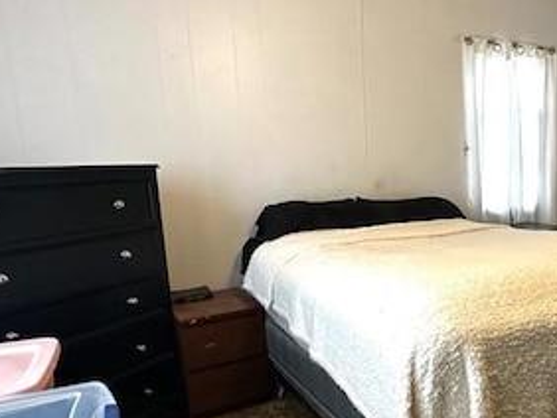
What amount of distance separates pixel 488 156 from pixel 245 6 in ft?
6.23

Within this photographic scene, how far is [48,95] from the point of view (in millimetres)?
2741

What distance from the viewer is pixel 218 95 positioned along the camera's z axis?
9.78ft

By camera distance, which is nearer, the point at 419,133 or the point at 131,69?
the point at 131,69

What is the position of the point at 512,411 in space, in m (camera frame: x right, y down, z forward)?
(0.65, 0.56, 1.24)

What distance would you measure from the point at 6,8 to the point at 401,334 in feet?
7.82

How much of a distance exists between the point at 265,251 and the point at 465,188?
1.69m

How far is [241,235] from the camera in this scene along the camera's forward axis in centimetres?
306

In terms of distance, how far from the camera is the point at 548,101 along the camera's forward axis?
361 centimetres

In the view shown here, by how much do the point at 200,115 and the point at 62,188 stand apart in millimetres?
1054

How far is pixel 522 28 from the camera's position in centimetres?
356

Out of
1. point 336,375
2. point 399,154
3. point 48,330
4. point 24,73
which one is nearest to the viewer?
point 336,375

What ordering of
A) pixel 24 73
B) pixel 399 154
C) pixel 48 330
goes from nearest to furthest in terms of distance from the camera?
pixel 48 330
pixel 24 73
pixel 399 154

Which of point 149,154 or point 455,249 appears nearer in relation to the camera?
point 455,249

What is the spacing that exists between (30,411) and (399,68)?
291 cm

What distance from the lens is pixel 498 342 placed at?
123 centimetres

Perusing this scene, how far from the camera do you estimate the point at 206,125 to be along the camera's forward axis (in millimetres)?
2968

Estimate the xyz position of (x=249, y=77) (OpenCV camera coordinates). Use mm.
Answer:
(-113, -719, 3028)

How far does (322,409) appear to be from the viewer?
76.1 inches

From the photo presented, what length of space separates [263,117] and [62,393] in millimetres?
2213

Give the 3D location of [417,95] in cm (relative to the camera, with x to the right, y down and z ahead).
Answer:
(96, -75, 334)

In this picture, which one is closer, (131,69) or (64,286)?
(64,286)

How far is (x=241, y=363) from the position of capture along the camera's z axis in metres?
2.49
